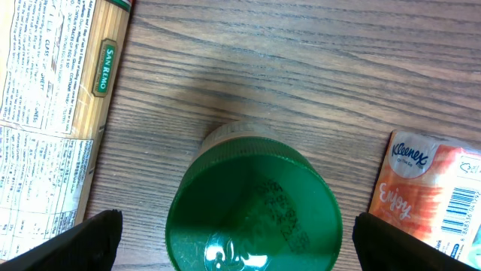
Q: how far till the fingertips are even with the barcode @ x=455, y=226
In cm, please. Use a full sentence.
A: Projected onto the approach axis, the distance from the fingertips to the barcode @ x=455, y=226 comes to 2.2 centimeters.
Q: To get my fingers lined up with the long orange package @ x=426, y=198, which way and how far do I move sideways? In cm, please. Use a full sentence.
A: Centering the tool tip on the long orange package @ x=426, y=198 calls for a sideways translation of 10.1 centimeters right.
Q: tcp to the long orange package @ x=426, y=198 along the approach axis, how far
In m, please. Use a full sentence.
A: Counting only the direction the gripper points, the long orange package @ x=426, y=198 is ahead of the jaw tips by 0.032 meters.
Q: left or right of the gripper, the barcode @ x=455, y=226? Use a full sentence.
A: For alignment with the barcode @ x=455, y=226, the direction of travel is right.
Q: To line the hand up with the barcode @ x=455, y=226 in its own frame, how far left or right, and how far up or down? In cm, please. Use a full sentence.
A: The in-plane displacement from the gripper axis to the barcode @ x=455, y=226 amounts to 11.1 centimeters right and 2.3 centimeters down.
